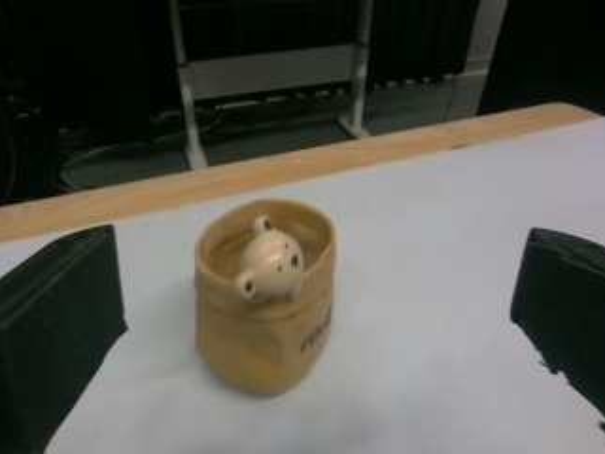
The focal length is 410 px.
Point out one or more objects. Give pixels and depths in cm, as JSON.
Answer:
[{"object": "holder", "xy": [265, 299], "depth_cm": 18.3}]

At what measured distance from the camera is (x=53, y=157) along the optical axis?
1662 millimetres

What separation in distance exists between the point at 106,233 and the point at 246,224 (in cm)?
15.3

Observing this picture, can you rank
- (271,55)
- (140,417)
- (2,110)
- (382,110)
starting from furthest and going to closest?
1. (382,110)
2. (271,55)
3. (2,110)
4. (140,417)

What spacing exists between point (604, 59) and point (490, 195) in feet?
2.68

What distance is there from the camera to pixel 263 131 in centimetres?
199.0

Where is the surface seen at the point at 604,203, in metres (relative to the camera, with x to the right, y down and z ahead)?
(0.270, -0.021, 0.383)

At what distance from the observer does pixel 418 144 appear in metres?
0.52

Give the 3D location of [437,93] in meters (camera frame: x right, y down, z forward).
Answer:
(0.764, -0.757, 2.373)

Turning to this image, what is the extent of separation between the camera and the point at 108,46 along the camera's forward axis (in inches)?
61.12

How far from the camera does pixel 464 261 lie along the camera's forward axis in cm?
31.7

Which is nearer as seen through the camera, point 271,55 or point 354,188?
point 354,188

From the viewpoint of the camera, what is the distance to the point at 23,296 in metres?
0.06

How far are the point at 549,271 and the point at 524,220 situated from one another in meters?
0.31

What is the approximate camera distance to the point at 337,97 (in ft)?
7.58

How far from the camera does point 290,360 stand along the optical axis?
21.1cm

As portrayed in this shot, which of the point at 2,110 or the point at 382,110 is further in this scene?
the point at 382,110

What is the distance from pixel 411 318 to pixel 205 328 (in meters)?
0.14
